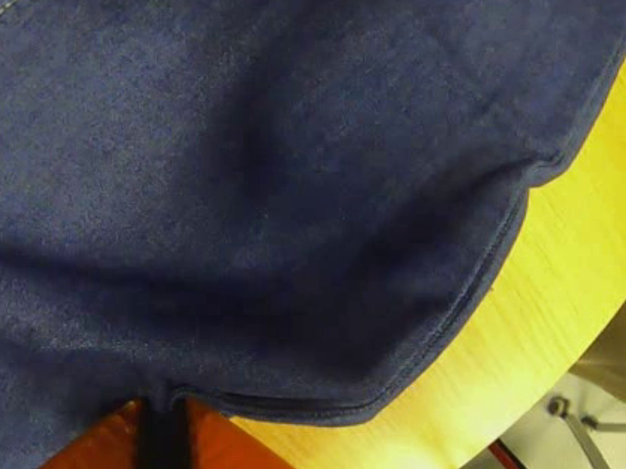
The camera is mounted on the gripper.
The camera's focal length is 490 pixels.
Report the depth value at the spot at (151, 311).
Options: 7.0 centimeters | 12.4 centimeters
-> 12.4 centimeters
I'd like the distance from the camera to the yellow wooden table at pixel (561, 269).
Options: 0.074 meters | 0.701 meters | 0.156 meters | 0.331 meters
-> 0.156 meters
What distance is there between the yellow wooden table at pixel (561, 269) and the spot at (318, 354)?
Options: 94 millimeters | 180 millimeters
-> 94 millimeters
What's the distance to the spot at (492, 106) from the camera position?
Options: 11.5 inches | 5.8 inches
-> 5.8 inches
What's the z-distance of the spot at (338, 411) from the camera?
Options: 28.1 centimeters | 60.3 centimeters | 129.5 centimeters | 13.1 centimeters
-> 13.1 centimeters
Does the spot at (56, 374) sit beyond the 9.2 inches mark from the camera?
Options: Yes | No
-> No
